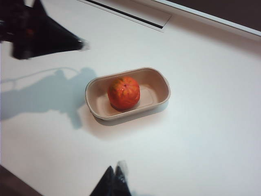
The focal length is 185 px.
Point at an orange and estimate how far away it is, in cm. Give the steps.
Pixel: (123, 92)
Edges: (108, 97), (139, 89)
Apparent size = √((139 − 108)² + (97 − 89)²) = 32 px
Physical size ≈ 7.4 cm
Distance from the camera = focal length × physical size ÷ apparent size = 185 × 7.4 ÷ 32 = 42.8 cm
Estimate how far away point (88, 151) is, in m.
0.388
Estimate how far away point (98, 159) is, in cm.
38.0
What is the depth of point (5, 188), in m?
0.343
